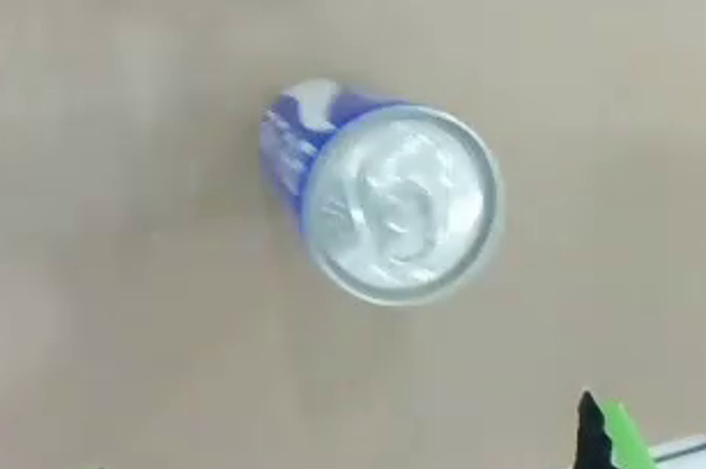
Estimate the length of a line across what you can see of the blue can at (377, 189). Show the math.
Actual size: about 5.0 cm
Opposite edges: (351, 293), (400, 99)
Apparent size = sqrt((400 - 351)^2 + (293 - 99)^2) = 200 px
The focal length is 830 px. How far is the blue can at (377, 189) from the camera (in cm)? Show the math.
Distance = focal length * actual size / apparent size = 830 * 5.0 / 200 = 20.8 cm
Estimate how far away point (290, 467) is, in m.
0.372
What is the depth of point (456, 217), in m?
0.212
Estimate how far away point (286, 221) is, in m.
0.345
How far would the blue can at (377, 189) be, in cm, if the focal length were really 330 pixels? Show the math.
Distance = focal length * actual size / apparent size = 330 * 5.0 / 200 = 8.2 cm
